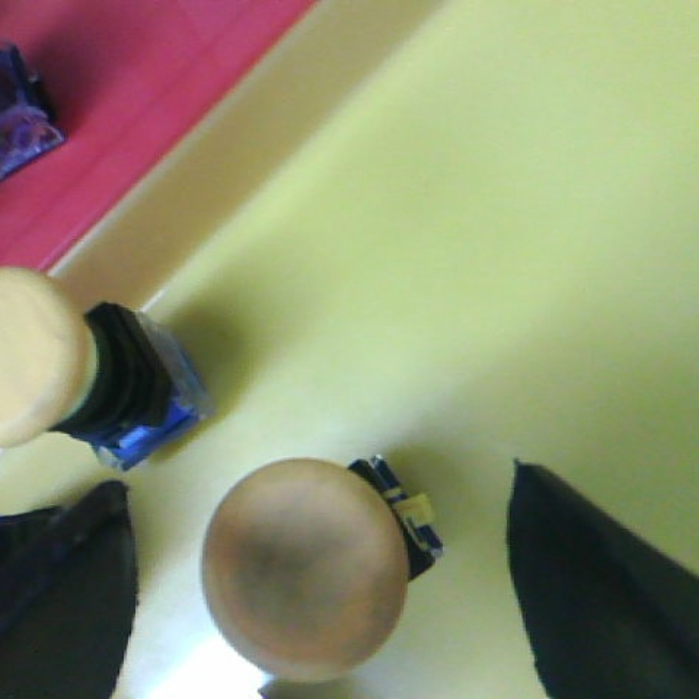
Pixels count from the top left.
1. Where should a robot be, left or right of the red tray at (134, 73), to pull it away from the side edge of the picture it's nearest?
right
2. Were the round yellow dome-capped button at (8, 356) moved across to the gripper's other side, would it appear right of the gripper in the image?
yes
